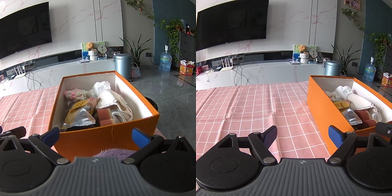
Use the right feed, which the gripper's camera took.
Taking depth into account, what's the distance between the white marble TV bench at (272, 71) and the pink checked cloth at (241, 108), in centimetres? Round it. About 120 cm.
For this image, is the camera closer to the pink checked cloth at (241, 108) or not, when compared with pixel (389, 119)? no
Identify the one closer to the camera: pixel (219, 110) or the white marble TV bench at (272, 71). I'd say pixel (219, 110).
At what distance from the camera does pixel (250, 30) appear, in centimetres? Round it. I'd estimate 130 cm.
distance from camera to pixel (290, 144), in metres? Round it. Close to 0.28 m.
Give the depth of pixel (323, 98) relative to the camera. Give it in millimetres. Looks like 286 mm.
